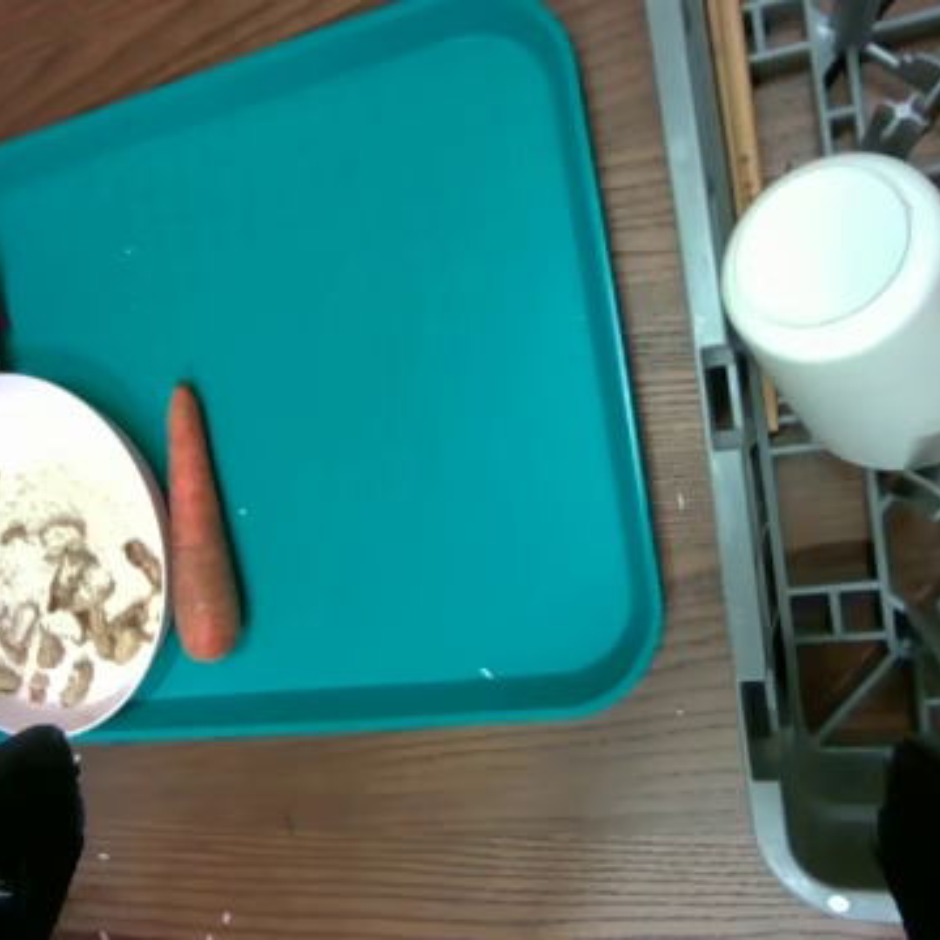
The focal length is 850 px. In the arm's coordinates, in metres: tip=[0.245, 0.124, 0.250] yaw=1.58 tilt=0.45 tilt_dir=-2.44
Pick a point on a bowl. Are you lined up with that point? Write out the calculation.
Bowl: pixel (19, 466)
Where the gripper would land: (673, 502)
Offset right in the image ≈ -0.329 m
Offset up in the image ≈ 0.003 m
Image right, in the arm's axes = (cos(yaw), sin(yaw)) = (cos(1.58), sin(1.58)) = (-0.009, 1.000)
Image up, in the arm's axes = (-sin(yaw), cos(yaw)) = (-1.000, -0.009)
Move = offset right * image right + offset up * image up = -0.329 * (-0.009, 1.000) + 0.003 * (-1.000, -0.009) = (0.000, -0.329) m
Goal = tip + move = (0.245, 0.124) + (0.000, -0.329) = (0.245, -0.205) m
Distance to move = sqrt(0.000^2 + (-0.329)^2) = 0.329 m
Lined up (within 0.02 m)? 0.329 >= 0.02, so no
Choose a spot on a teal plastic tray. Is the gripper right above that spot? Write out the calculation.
Teal plastic tray: pixel (304, 236)
Where the gripper would land: (673, 502)
Offset right in the image ≈ -0.167 m
Offset up in the image ≈ 0.114 m
Image right, in the arm's axes = (cos(yaw), sin(yaw)) = (cos(1.58), sin(1.58)) = (-0.009, 1.000)
Image up, in the arm's axes = (-sin(yaw), cos(yaw)) = (-1.000, -0.009)
Move = offset right * image right + offset up * image up = -0.167 * (-0.009, 1.000) + 0.114 * (-1.000, -0.009) = (-0.112, -0.168) m
Goal = tip + move = (0.245, 0.124) + (-0.112, -0.168) = (0.133, -0.044) m
Distance to move = sqrt((-0.112)^2 + (-0.168)^2) = 0.202 m
Lined up (within 0.02 m)? 0.202 >= 0.02, so no
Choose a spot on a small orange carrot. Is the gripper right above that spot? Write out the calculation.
Small orange carrot: pixel (204, 578)
Where the gripper would land: (673, 502)
Offset right in the image ≈ -0.205 m
Offset up in the image ≈ -0.042 m
Image right, in the arm's axes = (cos(yaw), sin(yaw)) = (cos(1.58), sin(1.58)) = (-0.009, 1.000)
Image up, in the arm's axes = (-sin(yaw), cos(yaw)) = (-1.000, -0.009)
Move = offset right * image right + offset up * image up = -0.205 * (-0.009, 1.000) + (-0.042) * (-1.000, -0.009) = (0.044, -0.205) m
Goal = tip + move = (0.245, 0.124) + (0.044, -0.205) = (0.289, -0.081) m
Distance to move = sqrt(0.044^2 + (-0.205)^2) = 0.210 m
Lined up (within 0.02 m)? 0.210 >= 0.02, so no
